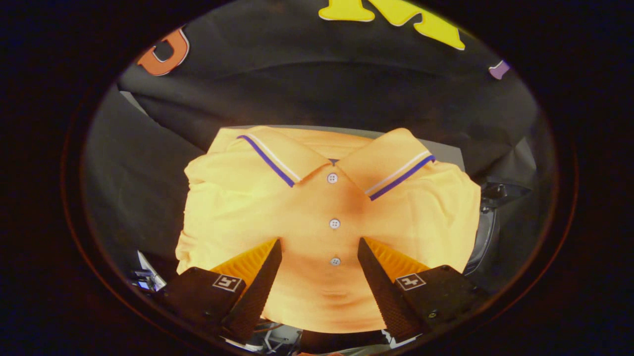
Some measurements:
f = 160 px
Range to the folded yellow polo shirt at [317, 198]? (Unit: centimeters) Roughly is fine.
15 centimeters
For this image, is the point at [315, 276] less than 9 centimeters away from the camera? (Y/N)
N
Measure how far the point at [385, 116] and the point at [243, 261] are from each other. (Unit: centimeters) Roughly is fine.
74 centimeters
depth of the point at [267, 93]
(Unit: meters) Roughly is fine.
0.47 meters
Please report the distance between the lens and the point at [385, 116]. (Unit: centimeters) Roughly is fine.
62 centimeters
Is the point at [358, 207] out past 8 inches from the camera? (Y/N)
N
